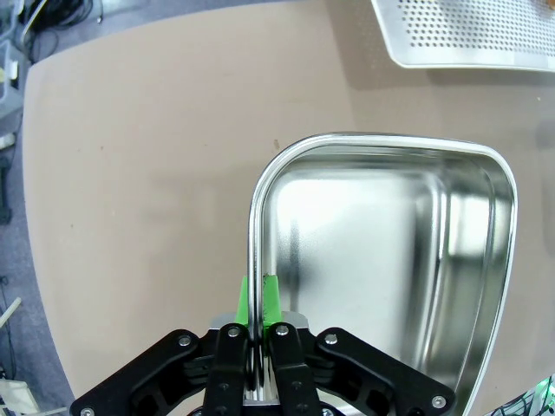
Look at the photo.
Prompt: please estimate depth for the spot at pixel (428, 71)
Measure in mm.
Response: 309 mm

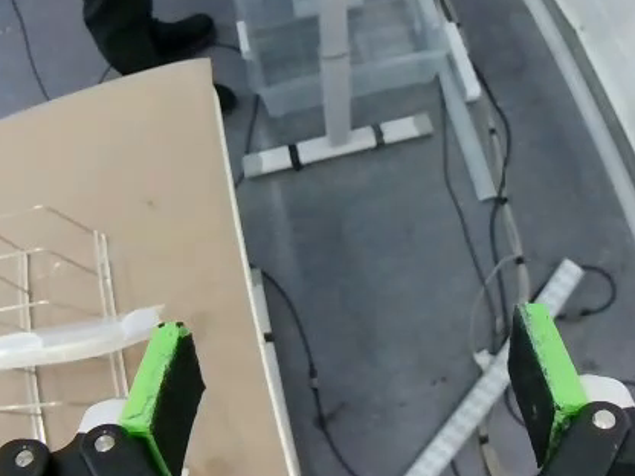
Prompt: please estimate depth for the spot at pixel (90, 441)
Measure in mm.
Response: 93 mm

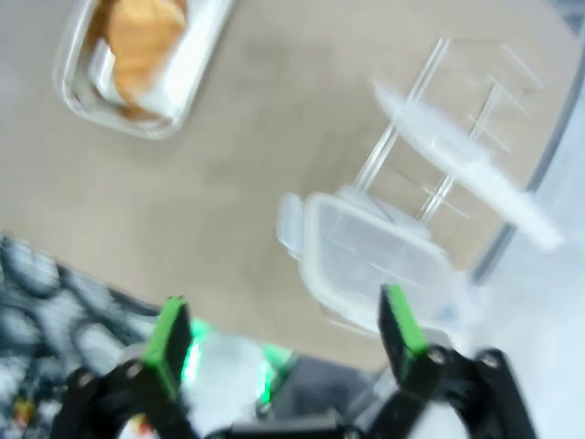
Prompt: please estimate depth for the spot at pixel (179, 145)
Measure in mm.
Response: 322 mm

